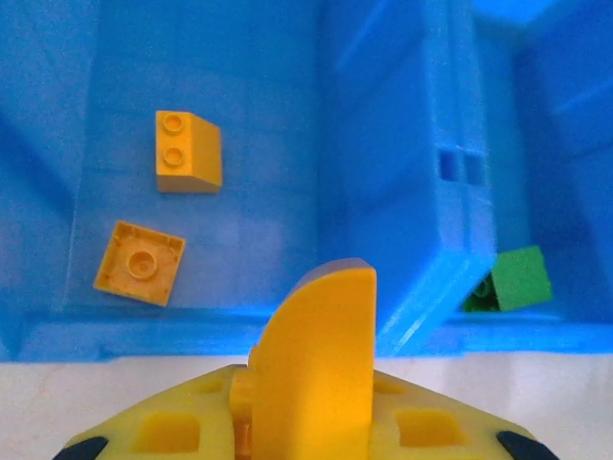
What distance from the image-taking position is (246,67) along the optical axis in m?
0.25

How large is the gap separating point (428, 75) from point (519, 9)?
0.20m

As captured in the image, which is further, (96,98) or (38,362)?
(96,98)

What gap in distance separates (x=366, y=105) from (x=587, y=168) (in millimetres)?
144

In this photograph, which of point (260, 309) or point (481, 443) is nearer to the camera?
point (481, 443)

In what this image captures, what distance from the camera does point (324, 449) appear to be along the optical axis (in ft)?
0.21

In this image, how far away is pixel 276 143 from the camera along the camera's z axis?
0.24 m

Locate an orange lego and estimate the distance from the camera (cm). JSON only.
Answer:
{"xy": [316, 364], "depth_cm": 6.6}

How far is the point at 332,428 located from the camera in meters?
0.07

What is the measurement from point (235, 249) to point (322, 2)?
0.548ft

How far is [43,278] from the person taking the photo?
0.533ft

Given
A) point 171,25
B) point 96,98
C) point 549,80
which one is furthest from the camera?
point 549,80

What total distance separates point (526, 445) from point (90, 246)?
19.7 cm

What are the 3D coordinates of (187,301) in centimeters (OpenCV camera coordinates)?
(-6.0, 3.6, 20.8)

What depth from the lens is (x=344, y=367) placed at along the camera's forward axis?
0.07 metres

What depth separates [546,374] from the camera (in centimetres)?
27.2

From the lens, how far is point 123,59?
0.23 meters

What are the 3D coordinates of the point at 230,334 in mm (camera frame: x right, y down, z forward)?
(-30, 41, 163)
